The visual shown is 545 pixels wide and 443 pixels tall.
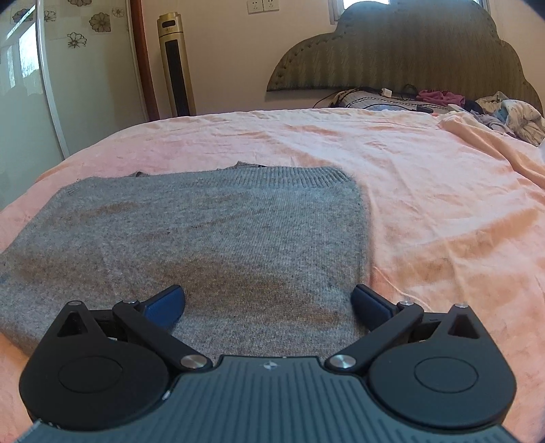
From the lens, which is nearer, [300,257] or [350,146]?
[300,257]

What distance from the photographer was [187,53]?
43.93 inches

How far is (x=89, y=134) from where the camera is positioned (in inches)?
36.13

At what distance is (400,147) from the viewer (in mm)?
331

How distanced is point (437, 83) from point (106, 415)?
1644mm

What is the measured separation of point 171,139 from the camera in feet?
1.597

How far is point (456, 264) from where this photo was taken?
14.2cm

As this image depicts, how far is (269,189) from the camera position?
0.230 metres

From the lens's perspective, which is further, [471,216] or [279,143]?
[279,143]

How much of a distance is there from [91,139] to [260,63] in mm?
949

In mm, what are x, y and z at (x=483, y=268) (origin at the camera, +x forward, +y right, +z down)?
(133, 156, 29)

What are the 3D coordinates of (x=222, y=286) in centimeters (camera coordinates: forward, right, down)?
(14.6, -2.7, 3.5)

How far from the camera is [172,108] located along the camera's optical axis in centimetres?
117.3

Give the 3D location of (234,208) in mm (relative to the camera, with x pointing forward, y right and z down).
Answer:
(206, -28, -16)

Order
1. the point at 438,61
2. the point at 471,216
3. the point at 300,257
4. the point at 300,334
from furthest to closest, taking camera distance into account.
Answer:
the point at 438,61, the point at 471,216, the point at 300,257, the point at 300,334

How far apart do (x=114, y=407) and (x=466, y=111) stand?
4.038 feet

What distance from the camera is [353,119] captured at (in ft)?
1.602

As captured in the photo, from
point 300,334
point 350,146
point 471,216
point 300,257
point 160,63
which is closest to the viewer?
point 300,334

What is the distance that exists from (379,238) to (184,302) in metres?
0.144

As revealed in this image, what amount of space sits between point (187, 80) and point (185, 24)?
39.4cm

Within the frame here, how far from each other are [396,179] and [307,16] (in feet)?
4.250

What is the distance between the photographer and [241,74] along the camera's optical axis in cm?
120.1

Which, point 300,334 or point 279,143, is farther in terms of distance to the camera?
point 279,143
